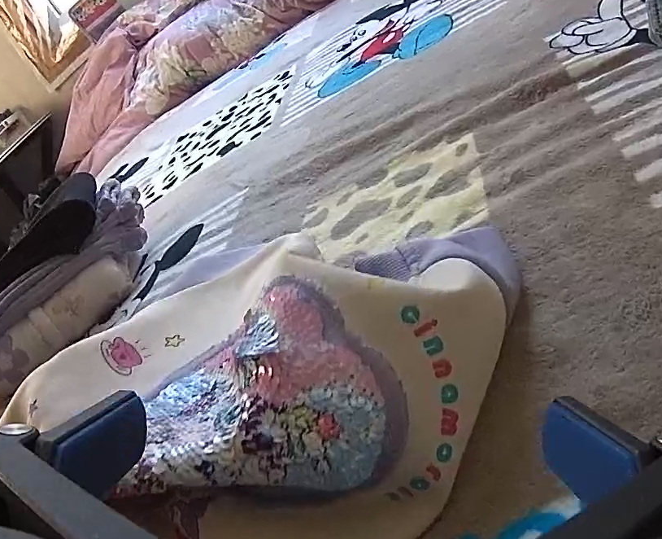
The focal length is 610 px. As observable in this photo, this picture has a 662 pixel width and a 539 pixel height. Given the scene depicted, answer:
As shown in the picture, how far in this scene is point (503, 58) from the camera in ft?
1.584

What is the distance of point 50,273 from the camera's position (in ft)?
1.832

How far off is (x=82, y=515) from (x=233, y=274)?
27.5 cm

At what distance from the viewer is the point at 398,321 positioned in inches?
8.47

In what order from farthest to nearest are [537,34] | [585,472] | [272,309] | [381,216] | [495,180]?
1. [537,34]
2. [381,216]
3. [495,180]
4. [272,309]
5. [585,472]

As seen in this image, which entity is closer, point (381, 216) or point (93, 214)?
point (381, 216)

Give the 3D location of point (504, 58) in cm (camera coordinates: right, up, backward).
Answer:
(14.8, 18.1, -48.3)

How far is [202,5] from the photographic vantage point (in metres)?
1.488

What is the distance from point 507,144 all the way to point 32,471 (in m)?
0.359

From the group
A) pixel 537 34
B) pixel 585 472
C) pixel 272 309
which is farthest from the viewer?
pixel 537 34

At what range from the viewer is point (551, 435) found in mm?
124

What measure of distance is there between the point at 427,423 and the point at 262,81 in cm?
91.0

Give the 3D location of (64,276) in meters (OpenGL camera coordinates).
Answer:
(-0.263, -0.008, -0.558)

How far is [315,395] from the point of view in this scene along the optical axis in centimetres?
19.9

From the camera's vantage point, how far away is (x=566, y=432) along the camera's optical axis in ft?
0.380

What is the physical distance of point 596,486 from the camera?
0.333 feet

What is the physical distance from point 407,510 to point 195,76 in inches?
54.65

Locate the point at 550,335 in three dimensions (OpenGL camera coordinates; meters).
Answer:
(0.092, -0.028, -0.242)

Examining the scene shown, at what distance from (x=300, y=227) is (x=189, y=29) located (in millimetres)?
1179

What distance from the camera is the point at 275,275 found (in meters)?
0.245

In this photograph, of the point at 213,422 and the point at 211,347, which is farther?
the point at 211,347

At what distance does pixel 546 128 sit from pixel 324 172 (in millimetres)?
207
